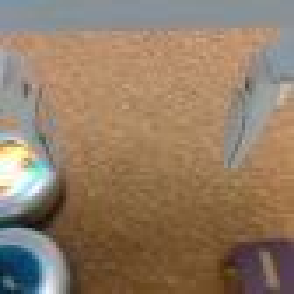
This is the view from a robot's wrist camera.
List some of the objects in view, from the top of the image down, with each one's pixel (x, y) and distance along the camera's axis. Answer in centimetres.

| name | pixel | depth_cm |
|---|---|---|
| silver round can | [36, 197] | 22.6 |
| silver round can | [29, 260] | 19.6 |
| purple box | [264, 267] | 20.4 |

